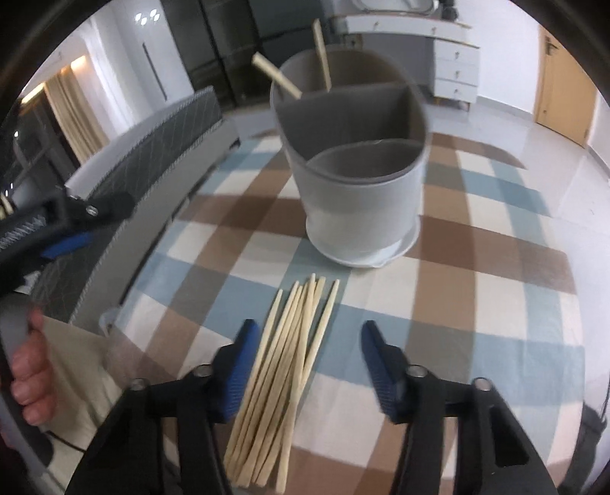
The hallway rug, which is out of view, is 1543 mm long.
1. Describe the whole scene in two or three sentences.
A bundle of thin wooden sticks lies on a surface covered with a brown, blue and white checked cloth, in front of a grey divided container with two more sticks in it. Black gripper jaws with blue on one of them reach in from the bottom, and a hand holding a black device is visible at the left. Behind are a grey padded piece of furniture, a white unit with drawers and a wooden door.
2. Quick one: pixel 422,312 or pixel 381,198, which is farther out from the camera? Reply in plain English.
Pixel 422,312, it's more distant.
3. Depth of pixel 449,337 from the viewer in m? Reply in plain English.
The camera is 0.164 m from pixel 449,337.
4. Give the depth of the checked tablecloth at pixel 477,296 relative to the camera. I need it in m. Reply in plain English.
The camera is 0.177 m from the checked tablecloth at pixel 477,296.
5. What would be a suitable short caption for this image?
Gripper over wooden sticks near a grey container
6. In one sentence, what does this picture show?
A black gripper is poised around a bundle of wooden sticks on a checked cloth, with a grey divided container just beyond them.
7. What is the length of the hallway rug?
1543 mm
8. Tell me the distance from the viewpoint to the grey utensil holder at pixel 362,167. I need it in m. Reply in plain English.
Estimated at 0.151 m.
